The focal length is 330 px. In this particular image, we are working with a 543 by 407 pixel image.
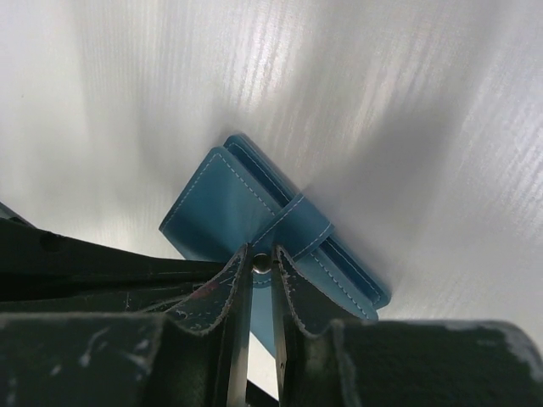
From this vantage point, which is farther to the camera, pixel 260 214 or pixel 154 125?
pixel 154 125

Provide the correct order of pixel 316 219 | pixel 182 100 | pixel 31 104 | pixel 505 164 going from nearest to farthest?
pixel 505 164, pixel 316 219, pixel 182 100, pixel 31 104

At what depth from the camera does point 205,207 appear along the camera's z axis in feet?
0.53

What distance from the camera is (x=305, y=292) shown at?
3.58 inches

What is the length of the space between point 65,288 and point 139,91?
108 millimetres

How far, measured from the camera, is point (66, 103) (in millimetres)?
214

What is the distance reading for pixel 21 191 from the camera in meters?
0.29

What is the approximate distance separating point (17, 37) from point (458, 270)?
0.29 m

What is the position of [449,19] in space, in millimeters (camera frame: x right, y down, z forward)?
(55, -58, 102)

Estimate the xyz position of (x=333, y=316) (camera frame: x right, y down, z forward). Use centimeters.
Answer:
(1.4, 2.5, 7.4)

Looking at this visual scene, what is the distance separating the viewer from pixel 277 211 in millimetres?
144

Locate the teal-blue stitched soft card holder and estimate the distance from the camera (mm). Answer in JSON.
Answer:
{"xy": [216, 213], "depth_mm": 160}

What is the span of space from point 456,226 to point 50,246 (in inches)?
5.92

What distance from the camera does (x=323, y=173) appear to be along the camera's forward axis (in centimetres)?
14.2

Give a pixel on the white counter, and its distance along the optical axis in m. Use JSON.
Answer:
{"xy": [407, 102], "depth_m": 0.116}

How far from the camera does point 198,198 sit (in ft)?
0.54

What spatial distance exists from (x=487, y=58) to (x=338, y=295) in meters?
0.10

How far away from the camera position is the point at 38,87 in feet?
0.73

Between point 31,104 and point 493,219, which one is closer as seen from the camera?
point 493,219
